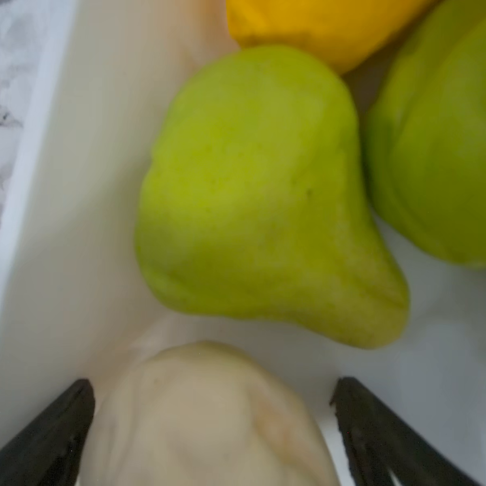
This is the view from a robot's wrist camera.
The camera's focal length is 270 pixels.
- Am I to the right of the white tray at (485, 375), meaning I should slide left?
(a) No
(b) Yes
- a
